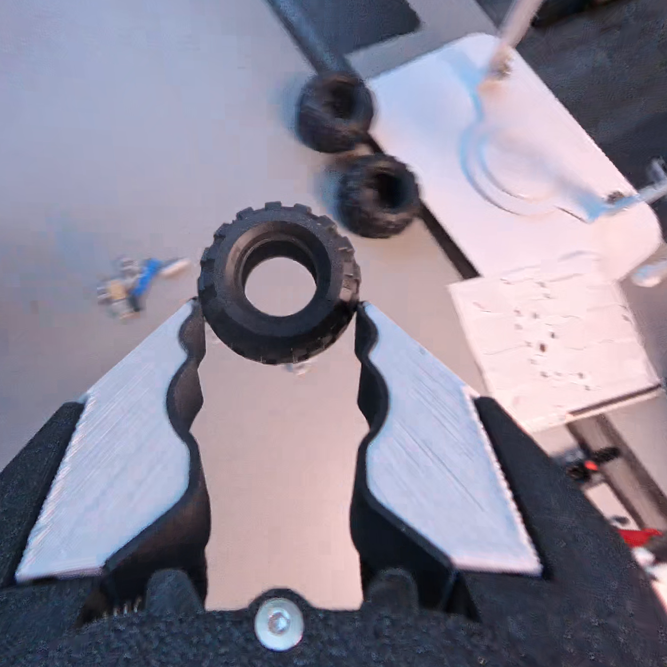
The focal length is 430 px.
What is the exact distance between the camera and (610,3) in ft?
5.662

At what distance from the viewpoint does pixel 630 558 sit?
6.8 cm

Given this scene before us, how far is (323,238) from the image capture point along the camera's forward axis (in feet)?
0.473

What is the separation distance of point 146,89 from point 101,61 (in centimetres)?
3.5

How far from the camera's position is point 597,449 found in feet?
0.982

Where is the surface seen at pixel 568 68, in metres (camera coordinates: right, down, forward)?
(0.748, -0.871, 1.549)

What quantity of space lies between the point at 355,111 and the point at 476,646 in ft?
1.013

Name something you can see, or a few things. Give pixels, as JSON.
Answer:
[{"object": "black knobby rubber tyre", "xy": [277, 313]}]

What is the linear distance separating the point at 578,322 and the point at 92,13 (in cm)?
39.5

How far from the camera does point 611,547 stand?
69 millimetres

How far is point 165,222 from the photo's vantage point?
256 millimetres

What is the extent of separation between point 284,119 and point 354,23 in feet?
0.379

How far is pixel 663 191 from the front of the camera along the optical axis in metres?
0.296

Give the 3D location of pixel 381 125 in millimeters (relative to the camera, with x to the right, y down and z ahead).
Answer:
(31, -151, 324)

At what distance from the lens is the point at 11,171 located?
0.236 metres
